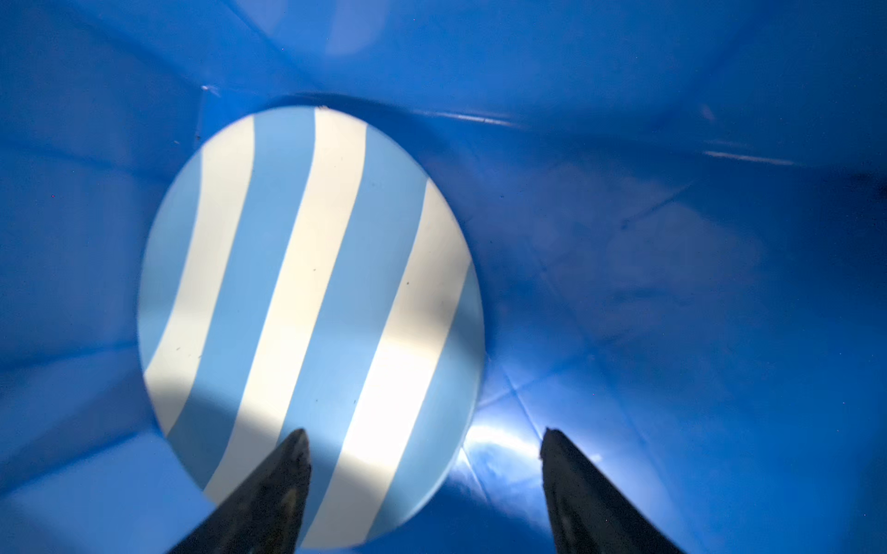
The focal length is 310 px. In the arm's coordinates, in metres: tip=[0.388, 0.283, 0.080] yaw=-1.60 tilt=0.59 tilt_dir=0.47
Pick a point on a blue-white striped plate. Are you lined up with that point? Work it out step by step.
Blue-white striped plate: at (312, 318)
Going straight down, the gripper lands at: (454, 398)
Offset right in the image ≈ -0.070 m
Offset up in the image ≈ 0.031 m
Image right, in the arm's axes = (cos(yaw), sin(yaw)) = (cos(-1.60), sin(-1.60)) = (-0.029, -1.000)
Image up, in the arm's axes = (-sin(yaw), cos(yaw)) = (1.000, -0.029)
Move = offset right × image right + offset up × image up = -0.070 × (-0.029, -1.000) + 0.031 × (1.000, -0.029) = (0.033, 0.069) m
New position = tip + move = (0.388, 0.283) + (0.033, 0.069) = (0.421, 0.352) m
Distance to move = √(0.033² + 0.069²) = 0.076 m
Lined up (within 0.02 m)? 0.076 ≥ 0.02, so no
